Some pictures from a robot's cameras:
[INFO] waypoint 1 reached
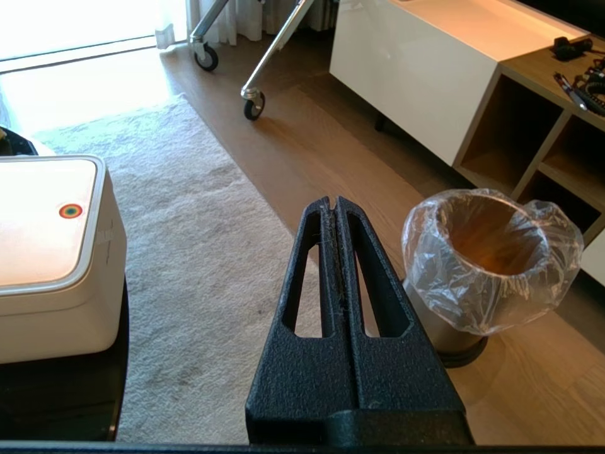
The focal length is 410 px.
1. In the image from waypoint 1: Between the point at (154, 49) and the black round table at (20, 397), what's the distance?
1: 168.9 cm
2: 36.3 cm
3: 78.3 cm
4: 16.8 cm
1: 168.9 cm
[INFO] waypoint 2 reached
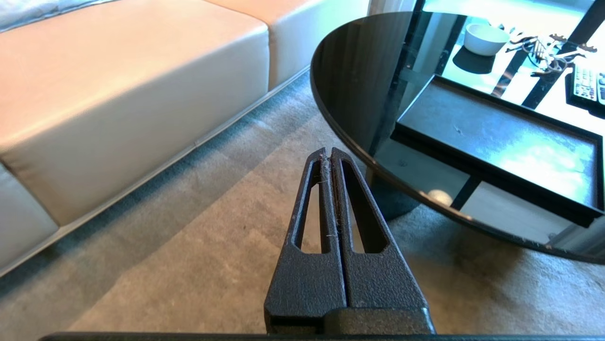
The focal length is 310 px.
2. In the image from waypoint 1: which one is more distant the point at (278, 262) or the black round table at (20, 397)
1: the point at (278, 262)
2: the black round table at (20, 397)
1: the point at (278, 262)
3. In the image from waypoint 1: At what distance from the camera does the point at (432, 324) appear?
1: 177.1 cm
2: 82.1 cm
2: 82.1 cm
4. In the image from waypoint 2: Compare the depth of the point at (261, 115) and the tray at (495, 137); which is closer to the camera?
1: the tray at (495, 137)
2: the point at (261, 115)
1: the tray at (495, 137)
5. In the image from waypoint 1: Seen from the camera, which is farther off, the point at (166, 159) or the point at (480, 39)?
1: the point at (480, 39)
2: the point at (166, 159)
2: the point at (166, 159)
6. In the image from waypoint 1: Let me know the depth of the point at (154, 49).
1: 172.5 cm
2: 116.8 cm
1: 172.5 cm
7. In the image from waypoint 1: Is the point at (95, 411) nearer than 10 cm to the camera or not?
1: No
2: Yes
1: No
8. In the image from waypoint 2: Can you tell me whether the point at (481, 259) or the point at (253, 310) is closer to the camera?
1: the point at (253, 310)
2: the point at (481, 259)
1: the point at (253, 310)
